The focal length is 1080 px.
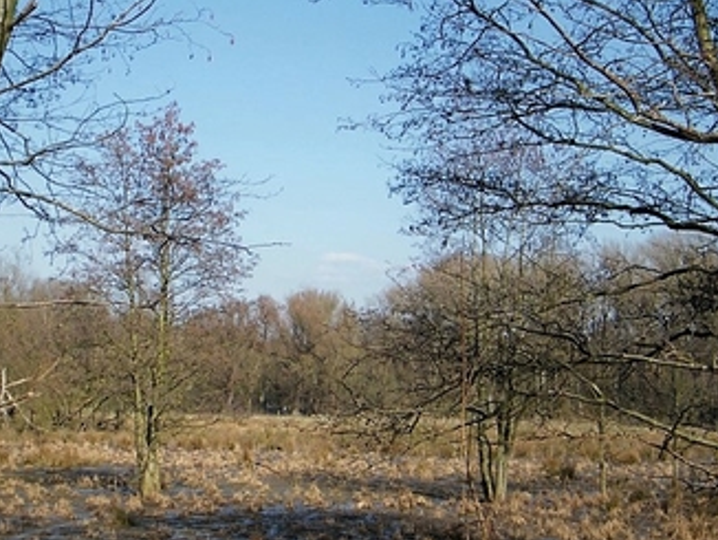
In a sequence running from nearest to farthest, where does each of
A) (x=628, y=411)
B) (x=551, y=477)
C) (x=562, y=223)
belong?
(x=628, y=411) → (x=562, y=223) → (x=551, y=477)

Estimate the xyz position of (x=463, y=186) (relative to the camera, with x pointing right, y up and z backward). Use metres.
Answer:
(0.80, 0.65, -8.41)

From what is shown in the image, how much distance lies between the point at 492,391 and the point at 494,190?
210cm

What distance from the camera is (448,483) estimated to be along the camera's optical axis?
2762 cm

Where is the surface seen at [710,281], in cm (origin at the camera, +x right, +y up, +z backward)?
(287, -9, -908)

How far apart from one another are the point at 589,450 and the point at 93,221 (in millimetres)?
28624

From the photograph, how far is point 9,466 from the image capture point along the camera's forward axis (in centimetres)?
2895

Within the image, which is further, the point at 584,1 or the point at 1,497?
the point at 1,497

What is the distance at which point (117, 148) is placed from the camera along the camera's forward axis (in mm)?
6164

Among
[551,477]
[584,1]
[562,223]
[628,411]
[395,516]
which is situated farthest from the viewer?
[551,477]

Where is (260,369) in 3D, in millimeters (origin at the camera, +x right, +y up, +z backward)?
(-3005, -3025, -32888)

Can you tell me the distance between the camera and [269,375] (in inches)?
1459

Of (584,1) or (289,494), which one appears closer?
(584,1)

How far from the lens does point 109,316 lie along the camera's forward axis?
74.0ft

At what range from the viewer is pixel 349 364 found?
7343mm

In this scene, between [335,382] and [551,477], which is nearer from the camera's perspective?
[335,382]

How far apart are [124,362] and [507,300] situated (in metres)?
15.8

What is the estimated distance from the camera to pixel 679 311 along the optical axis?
8.66 meters

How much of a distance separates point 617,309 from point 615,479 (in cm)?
1780

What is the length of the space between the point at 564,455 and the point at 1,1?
27164mm

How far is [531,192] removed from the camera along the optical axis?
8.51m

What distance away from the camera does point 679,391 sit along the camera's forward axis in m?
9.15

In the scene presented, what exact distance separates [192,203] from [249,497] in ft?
60.4
